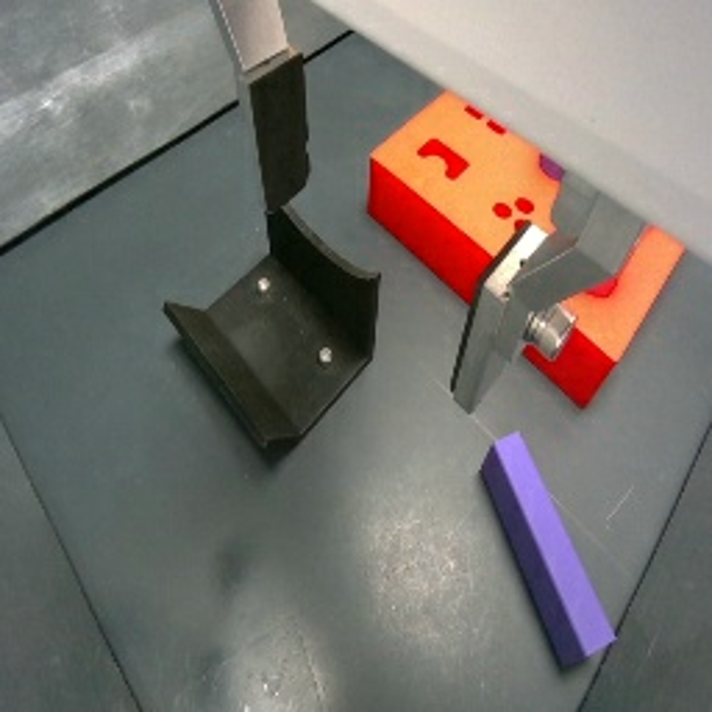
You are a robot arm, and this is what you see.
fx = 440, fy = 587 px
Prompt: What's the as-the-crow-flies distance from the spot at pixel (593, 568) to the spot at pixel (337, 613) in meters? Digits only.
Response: 0.166

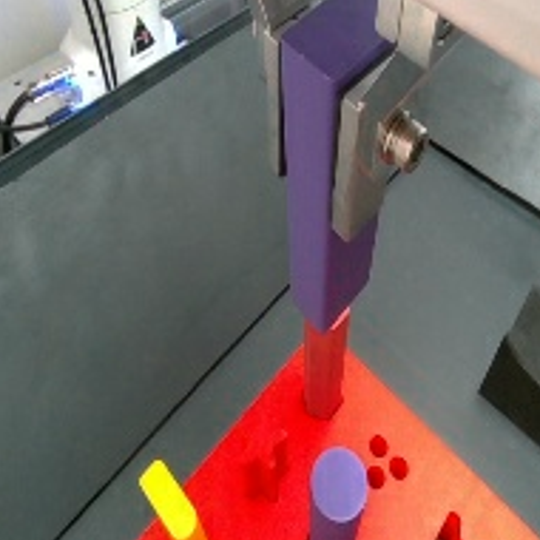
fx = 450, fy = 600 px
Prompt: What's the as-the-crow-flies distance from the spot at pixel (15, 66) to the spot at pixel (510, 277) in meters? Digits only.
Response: 0.787

